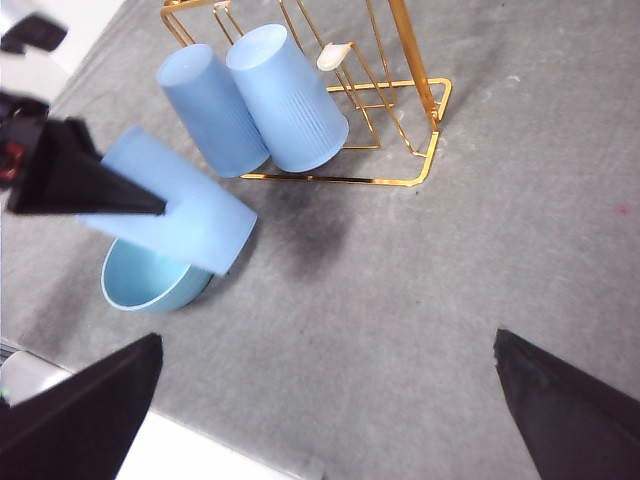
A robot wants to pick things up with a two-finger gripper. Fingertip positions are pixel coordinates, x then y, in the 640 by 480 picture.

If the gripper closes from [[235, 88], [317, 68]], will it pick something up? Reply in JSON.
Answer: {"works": true}

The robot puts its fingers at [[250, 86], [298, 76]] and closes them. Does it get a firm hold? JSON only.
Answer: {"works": false, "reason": "too_narrow"}

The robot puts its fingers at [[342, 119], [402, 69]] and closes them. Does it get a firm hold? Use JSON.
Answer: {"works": false, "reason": "slips"}

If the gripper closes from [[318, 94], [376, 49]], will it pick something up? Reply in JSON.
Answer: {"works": true}

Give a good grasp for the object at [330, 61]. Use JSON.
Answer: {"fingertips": [[326, 76], [383, 62]]}

